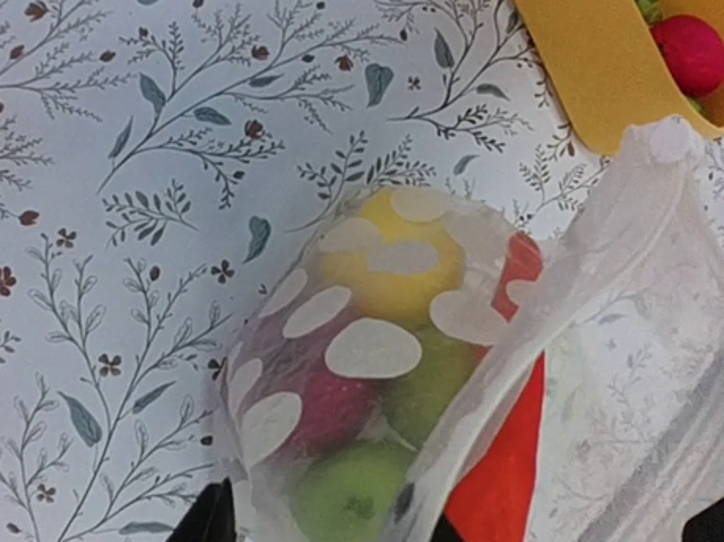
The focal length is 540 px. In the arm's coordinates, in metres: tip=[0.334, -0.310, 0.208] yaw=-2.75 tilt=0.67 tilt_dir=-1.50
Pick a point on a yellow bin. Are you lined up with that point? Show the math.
Yellow bin: pixel (590, 32)
Spot straight below the gripper: (228, 393)
Error right in the image ≈ 0.222 m
Error up in the image ≈ 0.222 m
Image right, in the arm's axes = (cos(yaw), sin(yaw)) = (cos(-2.75), sin(-2.75)) = (-0.924, -0.382)
Image up, in the arm's axes = (-sin(yaw), cos(yaw)) = (0.382, -0.924)
Move = error right · image right + error up · image up = 0.222 · (-0.924, -0.382) + 0.222 · (0.382, -0.924) = (-0.120, -0.290) m
Target = tip + move = (0.334, -0.310) + (-0.120, -0.290) = (0.214, -0.600) m
Length of the move = √((-0.120)² + (-0.290)²) = 0.314 m
Lined up (within 0.02 m)? 0.314 ≥ 0.02, so no
